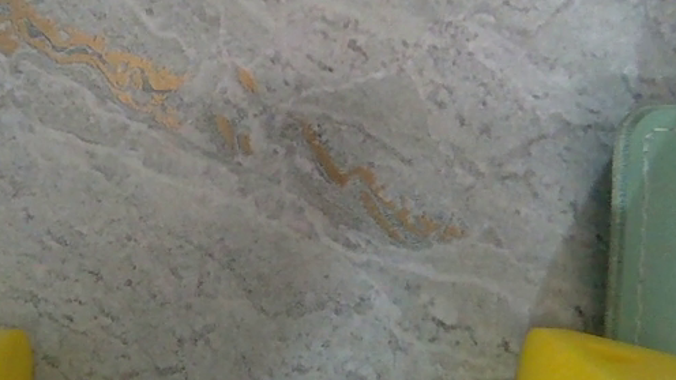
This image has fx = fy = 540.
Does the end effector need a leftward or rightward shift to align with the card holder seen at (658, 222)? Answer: right
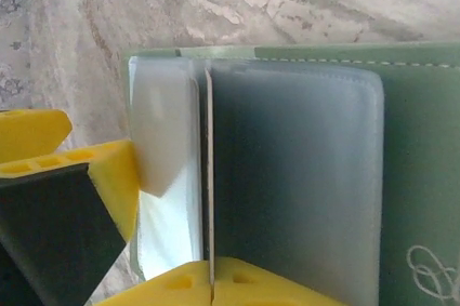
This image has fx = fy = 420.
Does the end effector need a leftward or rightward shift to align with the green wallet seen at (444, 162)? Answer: right
